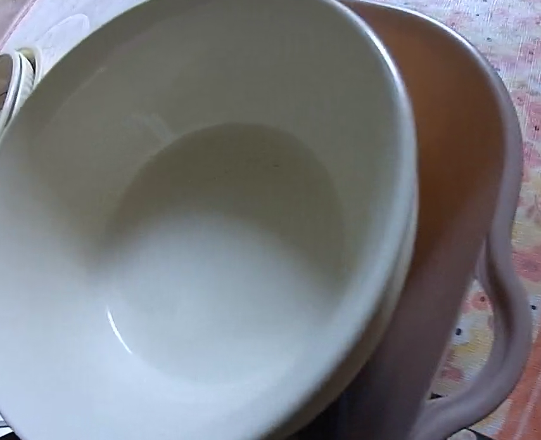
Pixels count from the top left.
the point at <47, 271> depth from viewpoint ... 10.3cm
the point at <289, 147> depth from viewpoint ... 12.2cm
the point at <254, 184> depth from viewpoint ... 12.2cm
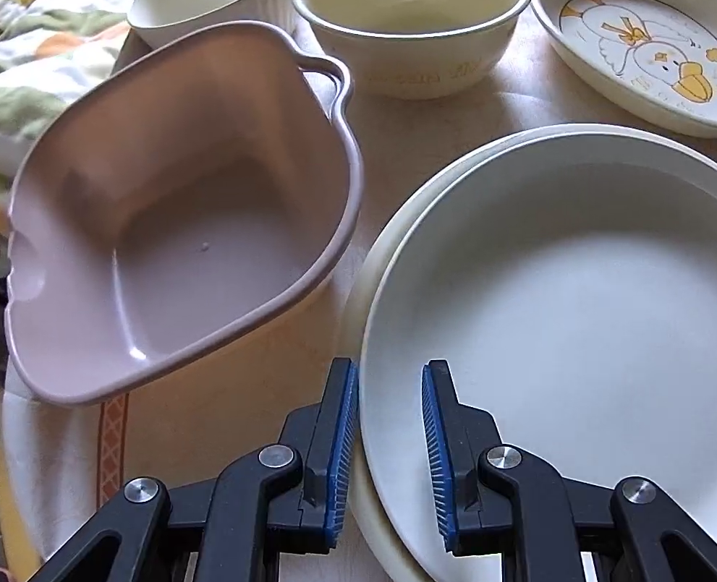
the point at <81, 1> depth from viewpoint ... 62.8cm
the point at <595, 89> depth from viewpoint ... 19.5cm
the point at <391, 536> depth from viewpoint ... 10.5cm
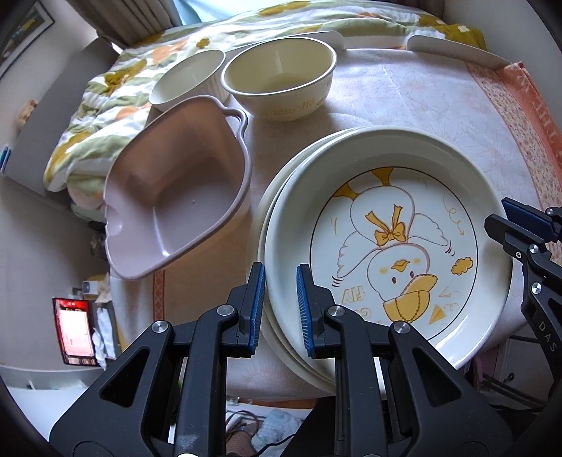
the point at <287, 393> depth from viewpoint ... 13.4cm
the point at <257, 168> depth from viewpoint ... 21.0cm
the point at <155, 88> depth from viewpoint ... 22.6cm
